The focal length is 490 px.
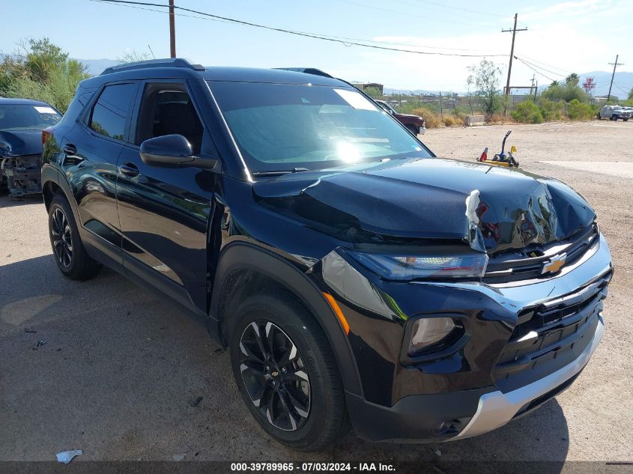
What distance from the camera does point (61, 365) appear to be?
340cm

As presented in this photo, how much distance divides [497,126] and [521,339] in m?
36.6

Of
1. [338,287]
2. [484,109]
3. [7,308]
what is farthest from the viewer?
[484,109]

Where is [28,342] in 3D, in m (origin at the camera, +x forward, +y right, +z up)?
(3.70, -2.18, -0.80)

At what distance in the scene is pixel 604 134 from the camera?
2700 cm

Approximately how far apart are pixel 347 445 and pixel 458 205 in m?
1.45

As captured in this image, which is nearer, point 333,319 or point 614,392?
point 333,319

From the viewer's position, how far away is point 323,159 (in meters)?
2.98

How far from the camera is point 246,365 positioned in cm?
267

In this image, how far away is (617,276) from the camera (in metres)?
5.00

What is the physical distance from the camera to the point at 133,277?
145 inches

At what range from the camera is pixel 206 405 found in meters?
2.99

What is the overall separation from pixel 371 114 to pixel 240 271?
1.79 metres

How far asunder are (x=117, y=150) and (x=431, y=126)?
103ft

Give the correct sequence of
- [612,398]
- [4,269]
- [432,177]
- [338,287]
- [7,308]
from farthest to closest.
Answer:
[4,269] → [7,308] → [612,398] → [432,177] → [338,287]

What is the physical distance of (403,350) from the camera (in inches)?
76.4

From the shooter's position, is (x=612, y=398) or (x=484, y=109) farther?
(x=484, y=109)

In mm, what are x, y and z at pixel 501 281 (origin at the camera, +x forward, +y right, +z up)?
(2070, 781, -190)

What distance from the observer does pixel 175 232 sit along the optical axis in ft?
9.95

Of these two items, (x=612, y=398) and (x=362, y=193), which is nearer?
(x=362, y=193)

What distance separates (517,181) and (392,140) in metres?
1.28

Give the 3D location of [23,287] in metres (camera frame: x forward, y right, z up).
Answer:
(4.72, -2.82, -0.49)

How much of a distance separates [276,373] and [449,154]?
13.6 m
